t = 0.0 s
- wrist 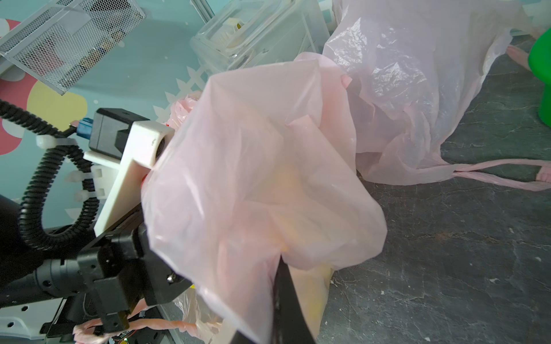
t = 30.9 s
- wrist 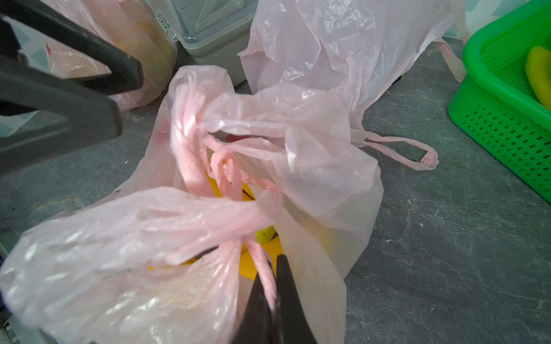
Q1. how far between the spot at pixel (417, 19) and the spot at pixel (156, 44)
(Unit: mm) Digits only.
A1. 416

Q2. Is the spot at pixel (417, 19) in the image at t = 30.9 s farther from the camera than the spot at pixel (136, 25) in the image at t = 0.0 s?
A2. no

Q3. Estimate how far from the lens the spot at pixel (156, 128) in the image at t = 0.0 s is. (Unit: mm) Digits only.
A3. 143

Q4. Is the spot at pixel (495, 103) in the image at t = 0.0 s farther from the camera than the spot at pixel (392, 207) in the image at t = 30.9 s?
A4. yes

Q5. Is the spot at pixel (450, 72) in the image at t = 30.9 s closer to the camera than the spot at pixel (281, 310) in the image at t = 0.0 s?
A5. no

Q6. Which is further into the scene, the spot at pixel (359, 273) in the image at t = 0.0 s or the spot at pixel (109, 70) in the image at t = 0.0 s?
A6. spot at pixel (109, 70) in the image at t = 0.0 s

